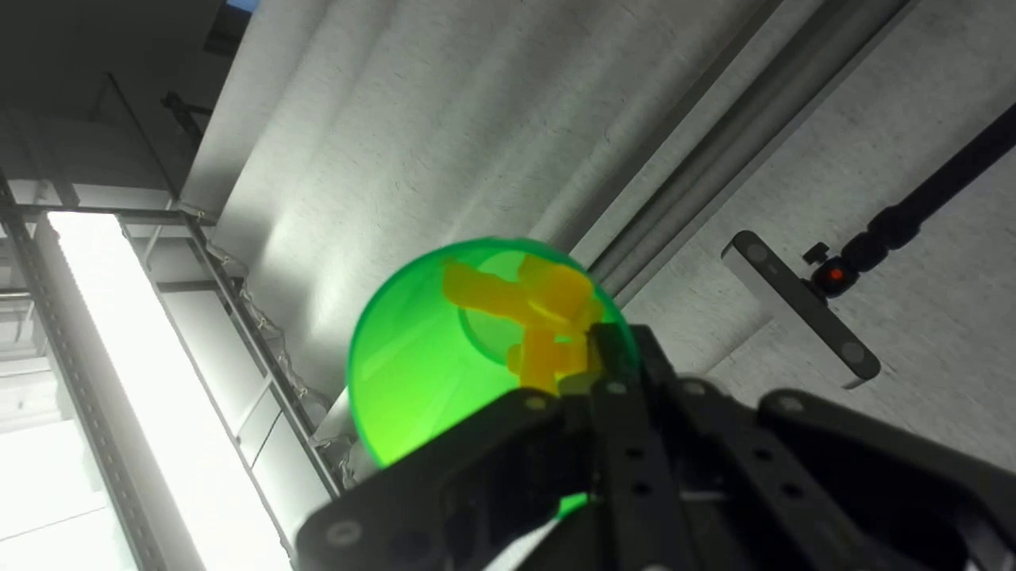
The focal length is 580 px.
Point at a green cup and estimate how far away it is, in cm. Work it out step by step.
Location: (413, 380)
Edge pixels: (347, 384), (596, 285)
Span in pixels = sqrt((596 - 347)^2 + (384 - 285)^2) = 268 px
True span ≈ 8.0 cm
Depth = focal length * true span / span in pixels = 580 * 8.0 / 268 = 17.3 cm
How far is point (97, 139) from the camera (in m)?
2.137
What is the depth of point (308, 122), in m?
1.529
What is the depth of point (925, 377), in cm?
84.8
